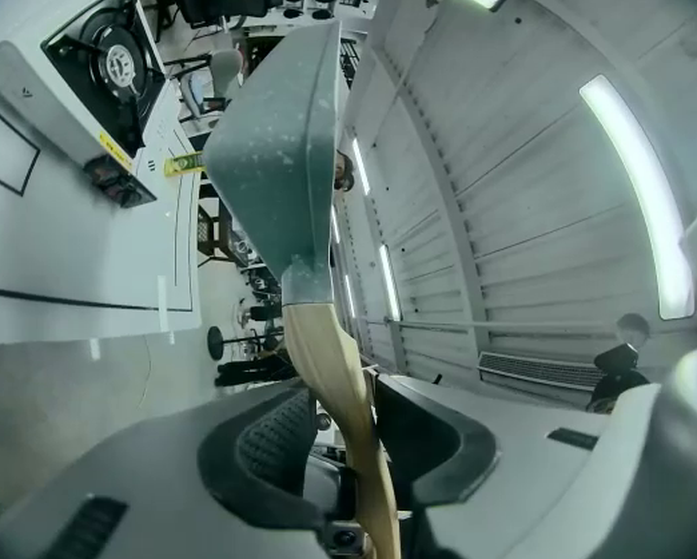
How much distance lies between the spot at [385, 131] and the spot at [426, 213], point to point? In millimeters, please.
roughly 1819 millimeters
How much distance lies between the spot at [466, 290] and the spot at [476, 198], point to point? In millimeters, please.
roughly 954 millimeters
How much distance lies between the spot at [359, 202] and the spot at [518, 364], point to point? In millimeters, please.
roughly 4179 millimeters
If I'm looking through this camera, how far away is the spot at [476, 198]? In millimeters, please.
roughly 1799 millimeters
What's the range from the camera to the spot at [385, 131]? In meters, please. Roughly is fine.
roughly 3.08 meters
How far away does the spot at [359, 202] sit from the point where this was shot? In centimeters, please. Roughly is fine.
roughly 448 centimeters
